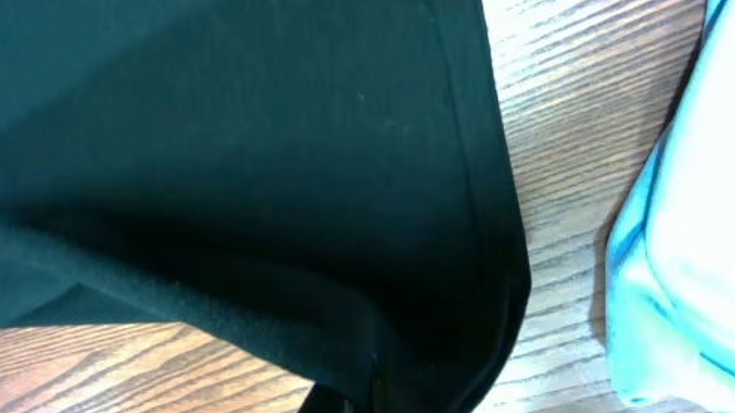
The depth of the surface at 66,14 is 231 millimetres.
Looking through the camera, the surface at 604,42 is about 187 millimetres away.
The distance between the lens and the surface at 424,291 is 231 millimetres.
The 3D distance between the surface at 15,163 and the surface at 349,236 comes to 193 millimetres.
The surface at 66,14 and the surface at 32,79 are 42 millimetres apart.
The surface at 85,279 sits deeper in the scene than the surface at 349,236, by 36 millimetres.
The straight-line distance between the surface at 604,42 and the surface at 85,279 is 282 millimetres.
